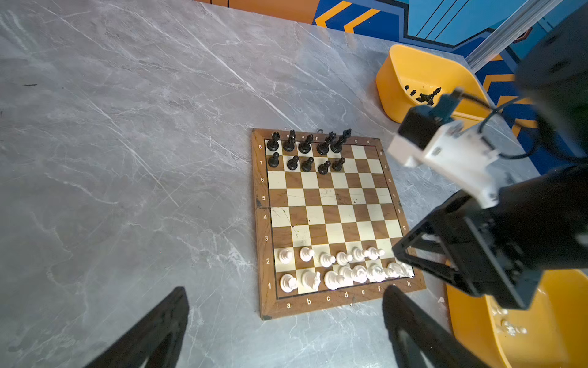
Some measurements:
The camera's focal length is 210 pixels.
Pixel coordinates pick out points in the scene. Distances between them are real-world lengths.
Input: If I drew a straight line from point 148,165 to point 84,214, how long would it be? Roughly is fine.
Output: 8 centimeters.
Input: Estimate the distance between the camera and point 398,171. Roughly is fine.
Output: 39 centimeters.
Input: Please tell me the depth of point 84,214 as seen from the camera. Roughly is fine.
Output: 23 centimeters.
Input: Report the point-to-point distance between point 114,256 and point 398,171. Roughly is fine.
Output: 44 centimeters.
